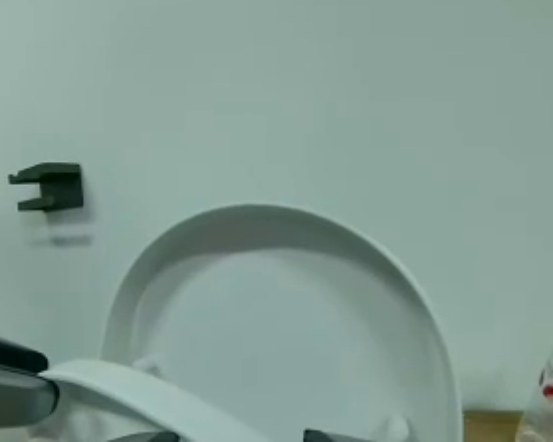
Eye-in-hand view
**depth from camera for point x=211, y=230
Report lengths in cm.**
About 25.6 cm from the camera.

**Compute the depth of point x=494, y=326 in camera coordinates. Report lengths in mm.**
394 mm.

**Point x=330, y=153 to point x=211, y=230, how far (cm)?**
About 26.6 cm, straight-line.

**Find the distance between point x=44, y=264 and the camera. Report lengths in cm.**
Its depth is about 64.6 cm.

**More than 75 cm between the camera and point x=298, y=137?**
No.

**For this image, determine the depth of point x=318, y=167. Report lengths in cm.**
About 46.2 cm from the camera.

